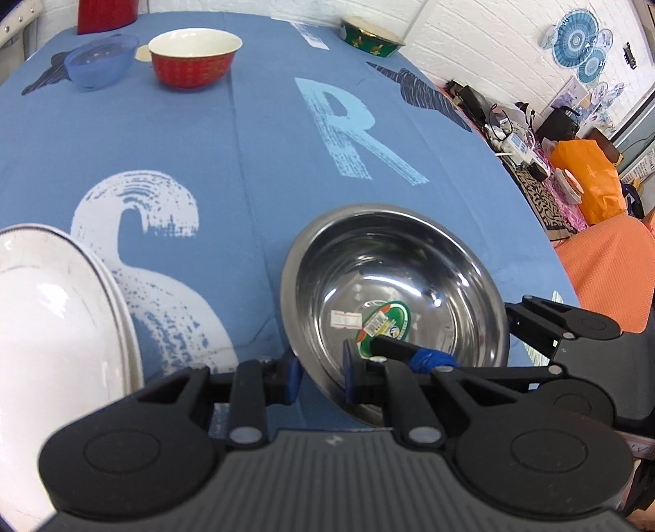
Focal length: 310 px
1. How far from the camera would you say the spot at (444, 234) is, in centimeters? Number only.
20.1
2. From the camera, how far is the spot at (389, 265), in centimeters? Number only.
21.1
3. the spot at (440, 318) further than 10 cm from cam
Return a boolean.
True
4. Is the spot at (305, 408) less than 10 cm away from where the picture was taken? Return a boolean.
False
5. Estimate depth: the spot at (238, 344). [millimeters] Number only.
175
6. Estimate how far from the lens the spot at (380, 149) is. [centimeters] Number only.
33.5
